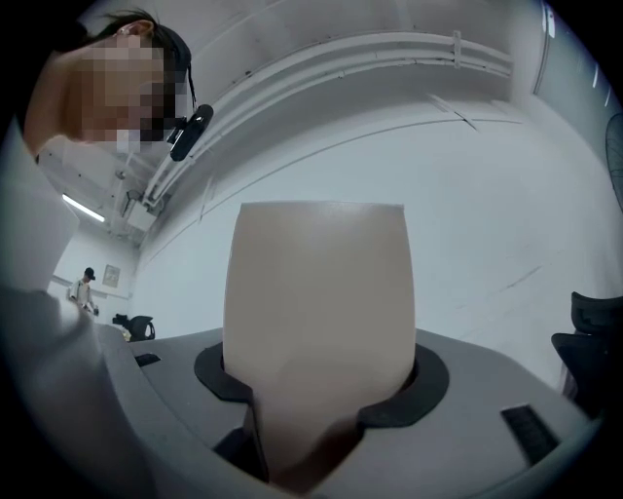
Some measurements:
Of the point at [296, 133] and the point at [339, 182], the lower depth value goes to the point at [339, 182].
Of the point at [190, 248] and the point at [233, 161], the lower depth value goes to the point at [190, 248].
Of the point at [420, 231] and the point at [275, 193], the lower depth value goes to the point at [420, 231].
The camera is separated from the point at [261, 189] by 98.8 cm.
